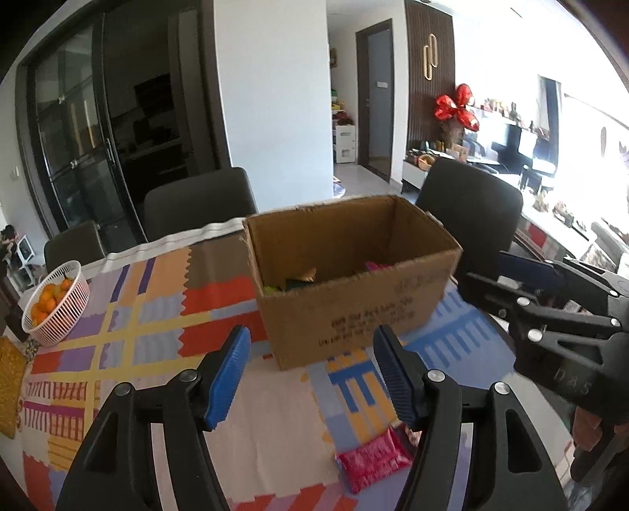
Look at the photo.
So how far away from us is pixel x=298, y=139 in this picture? Answer in cm. Answer: about 123.2 cm
Tell me the distance from the viewpoint to the pink snack packet seen at x=374, y=460. Answer in cm. Answer: about 18.8 cm
